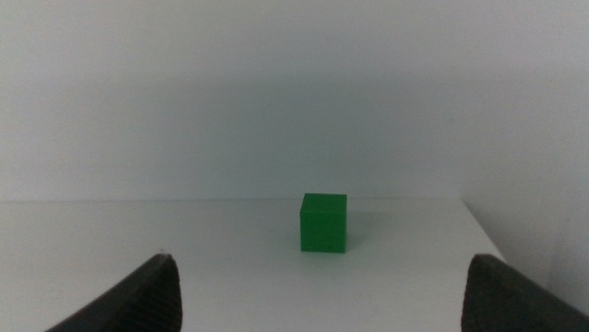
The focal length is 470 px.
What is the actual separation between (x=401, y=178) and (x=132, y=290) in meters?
0.600

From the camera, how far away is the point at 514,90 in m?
0.622

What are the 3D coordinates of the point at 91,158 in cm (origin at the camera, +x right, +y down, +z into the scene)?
(-28.0, -1.0, 64.5)

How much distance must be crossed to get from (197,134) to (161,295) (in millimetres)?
547

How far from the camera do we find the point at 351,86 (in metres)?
0.618

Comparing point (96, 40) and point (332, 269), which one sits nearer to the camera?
point (332, 269)

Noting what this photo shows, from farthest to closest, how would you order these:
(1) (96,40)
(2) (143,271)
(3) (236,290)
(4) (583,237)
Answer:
(4) (583,237), (1) (96,40), (3) (236,290), (2) (143,271)

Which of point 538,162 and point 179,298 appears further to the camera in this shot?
point 538,162

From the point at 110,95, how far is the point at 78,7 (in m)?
0.111

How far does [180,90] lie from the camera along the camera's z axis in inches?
24.10

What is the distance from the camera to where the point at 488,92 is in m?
0.623

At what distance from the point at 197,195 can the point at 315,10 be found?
0.299m

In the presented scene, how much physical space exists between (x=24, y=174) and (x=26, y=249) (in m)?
0.149

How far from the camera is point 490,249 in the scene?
0.541 m

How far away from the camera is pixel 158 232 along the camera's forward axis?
0.584 m

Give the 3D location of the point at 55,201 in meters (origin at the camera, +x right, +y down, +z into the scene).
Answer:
(-0.345, 0.051, 0.674)

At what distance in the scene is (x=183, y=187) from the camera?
2.167ft

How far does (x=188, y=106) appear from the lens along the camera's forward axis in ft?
2.034

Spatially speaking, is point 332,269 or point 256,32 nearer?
point 332,269

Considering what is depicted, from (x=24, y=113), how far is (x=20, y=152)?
0.191 ft

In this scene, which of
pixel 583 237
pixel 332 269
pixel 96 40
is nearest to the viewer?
pixel 332 269

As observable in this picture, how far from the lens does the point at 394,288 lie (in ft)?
1.543

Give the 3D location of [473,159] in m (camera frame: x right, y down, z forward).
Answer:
(0.251, -0.009, 0.657)
